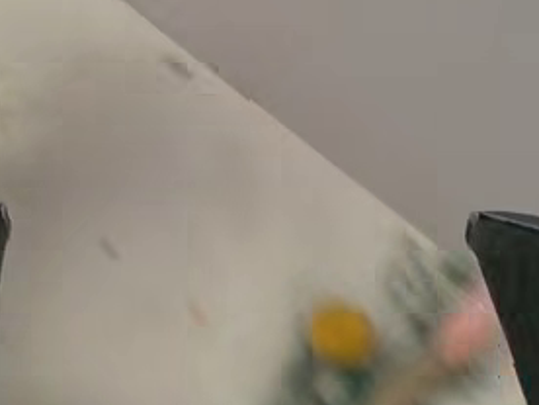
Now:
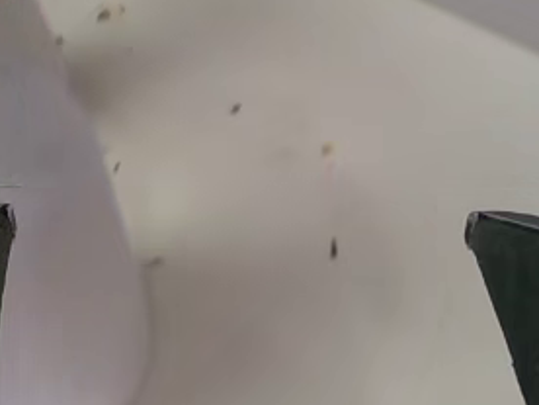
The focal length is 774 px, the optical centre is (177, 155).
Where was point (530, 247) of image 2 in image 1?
on the gripper
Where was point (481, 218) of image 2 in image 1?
on the gripper
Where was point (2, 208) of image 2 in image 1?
on the gripper
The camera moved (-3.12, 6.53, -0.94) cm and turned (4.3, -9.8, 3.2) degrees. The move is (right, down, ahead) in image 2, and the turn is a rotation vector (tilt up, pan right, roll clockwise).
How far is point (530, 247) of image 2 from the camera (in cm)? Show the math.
Match in image 1: it moves with the camera, so can't triangulate
Estimated depth: about 8.9 cm
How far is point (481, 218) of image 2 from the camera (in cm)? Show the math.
Match in image 1: it moves with the camera, so can't triangulate
Estimated depth: about 10.3 cm
